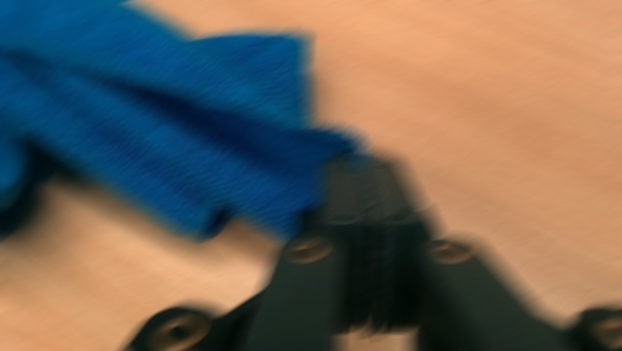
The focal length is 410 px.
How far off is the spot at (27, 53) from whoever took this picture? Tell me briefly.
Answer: The depth of the spot at (27, 53) is 162 mm.
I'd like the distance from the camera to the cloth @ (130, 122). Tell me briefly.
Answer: The camera is separated from the cloth @ (130, 122) by 150 mm.
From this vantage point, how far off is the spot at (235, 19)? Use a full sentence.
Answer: The picture puts the spot at (235, 19) at a depth of 193 mm.
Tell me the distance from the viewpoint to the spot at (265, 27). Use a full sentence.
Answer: From where the picture was taken, the spot at (265, 27) is about 188 mm away.
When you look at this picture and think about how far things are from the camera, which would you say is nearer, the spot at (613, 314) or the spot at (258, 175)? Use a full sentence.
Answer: Of the two, the spot at (613, 314) and the spot at (258, 175), the one nearest the camera is the spot at (613, 314).
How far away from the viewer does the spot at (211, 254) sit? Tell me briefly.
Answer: The spot at (211, 254) sits 139 mm from the camera.
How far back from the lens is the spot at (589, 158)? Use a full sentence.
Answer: The spot at (589, 158) appears at a camera distance of 138 mm.
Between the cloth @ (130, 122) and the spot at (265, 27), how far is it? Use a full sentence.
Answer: The distance separating the spot at (265, 27) and the cloth @ (130, 122) is roughly 77 mm.
